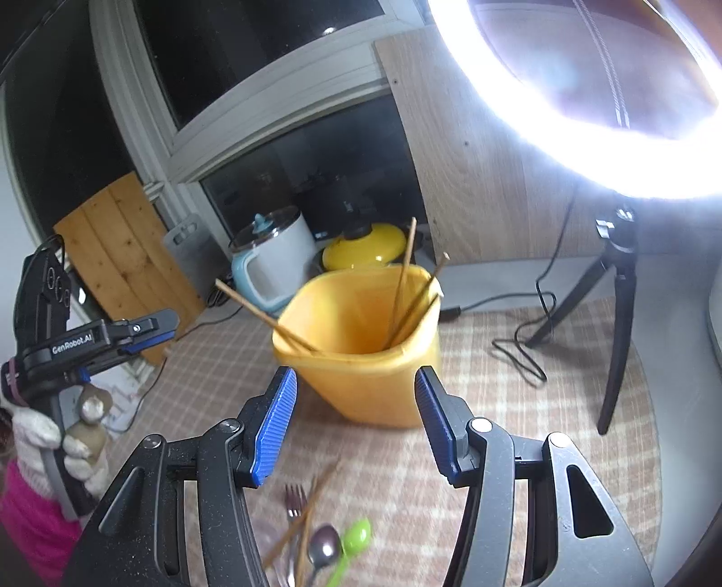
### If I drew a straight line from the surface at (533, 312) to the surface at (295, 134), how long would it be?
Around 21.9 inches.

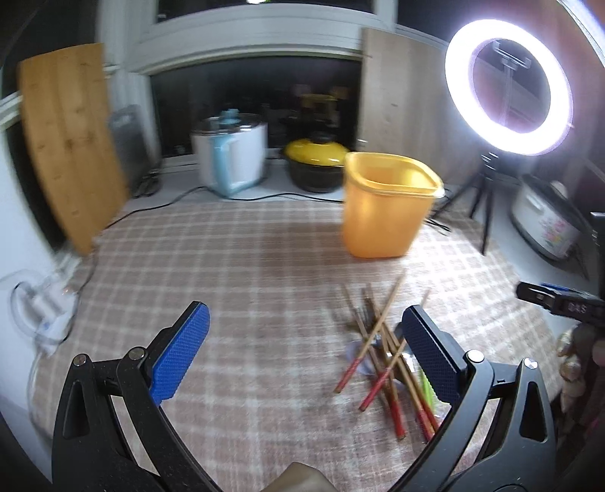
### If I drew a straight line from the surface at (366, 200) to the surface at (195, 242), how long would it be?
Around 11.3 inches.

